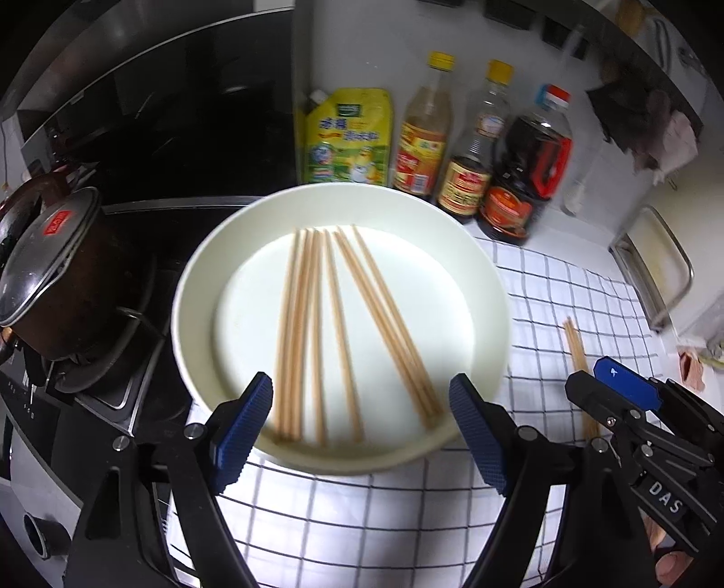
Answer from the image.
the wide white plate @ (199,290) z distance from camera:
22.6 centimetres
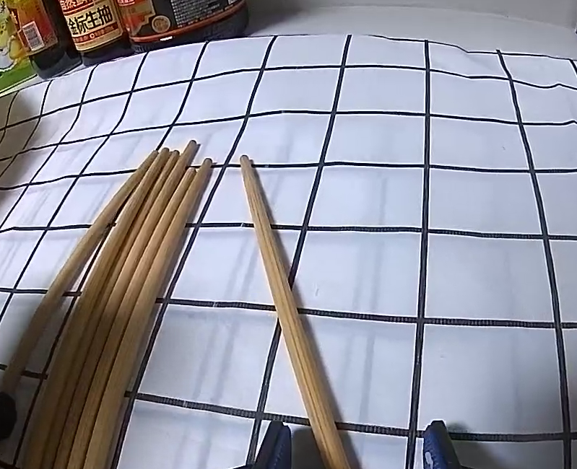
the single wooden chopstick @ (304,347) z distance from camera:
13.9 centimetres
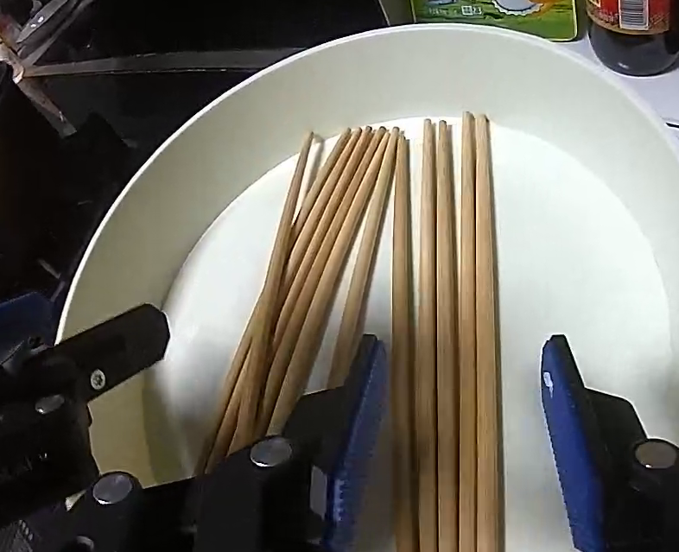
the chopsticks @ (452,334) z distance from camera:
21.6 centimetres
